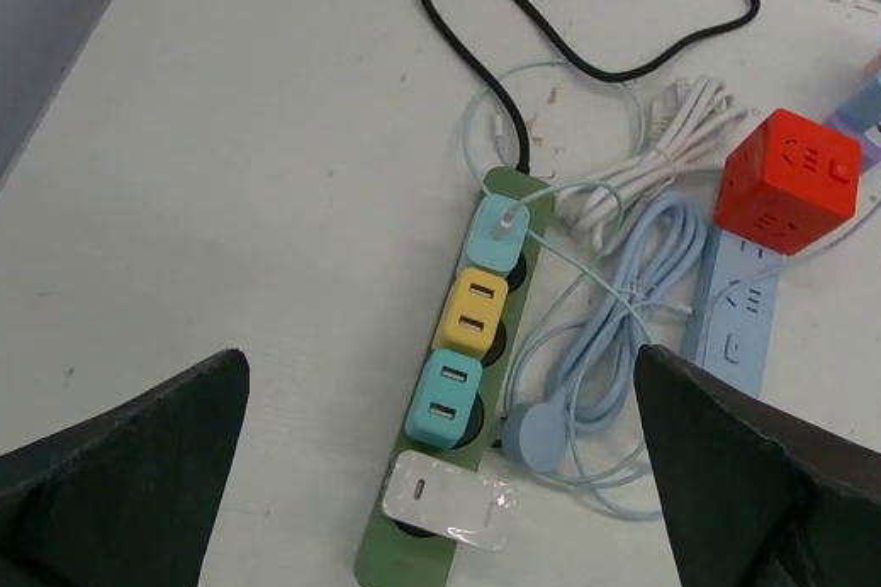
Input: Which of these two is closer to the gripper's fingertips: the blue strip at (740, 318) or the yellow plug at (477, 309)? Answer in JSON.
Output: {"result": "yellow plug"}
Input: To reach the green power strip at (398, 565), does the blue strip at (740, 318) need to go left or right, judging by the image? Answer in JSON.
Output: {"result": "left"}
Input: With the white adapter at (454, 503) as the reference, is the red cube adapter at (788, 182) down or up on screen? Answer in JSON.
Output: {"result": "up"}
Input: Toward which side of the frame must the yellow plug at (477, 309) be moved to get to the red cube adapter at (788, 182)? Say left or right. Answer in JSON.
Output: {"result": "right"}
